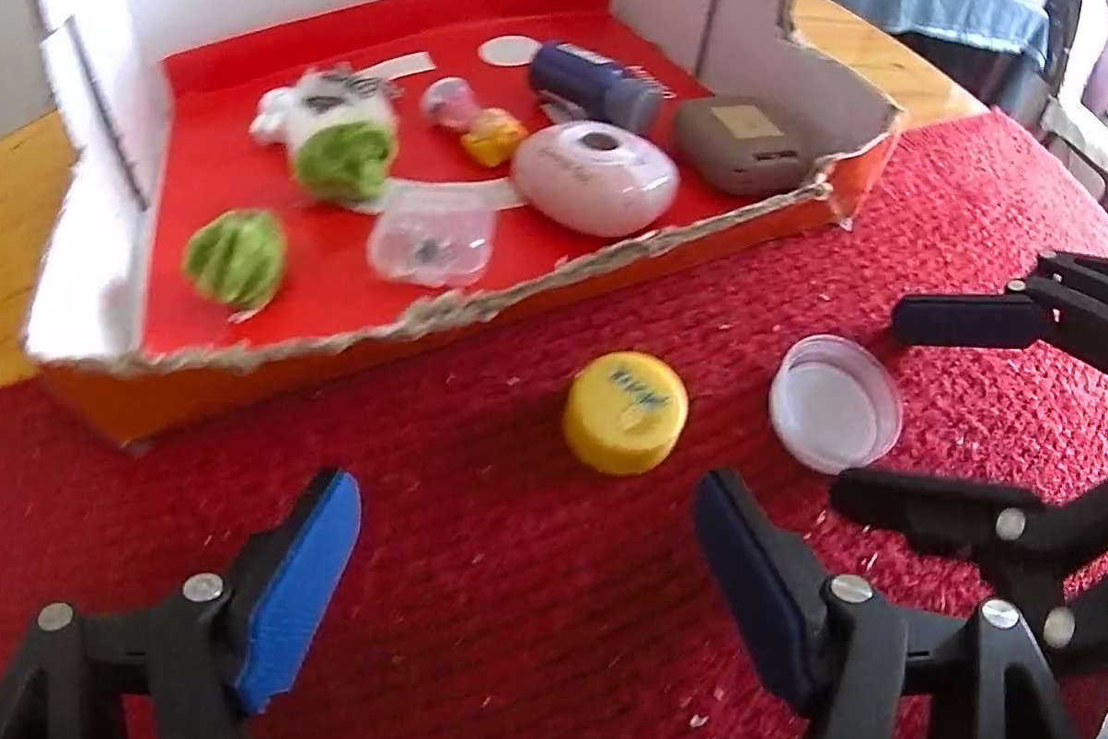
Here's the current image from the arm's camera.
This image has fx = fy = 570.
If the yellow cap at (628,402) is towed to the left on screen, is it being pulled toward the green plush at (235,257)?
Yes.
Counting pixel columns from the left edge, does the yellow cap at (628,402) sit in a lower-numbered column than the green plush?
No.
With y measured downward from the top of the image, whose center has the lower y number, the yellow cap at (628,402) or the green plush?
The green plush.
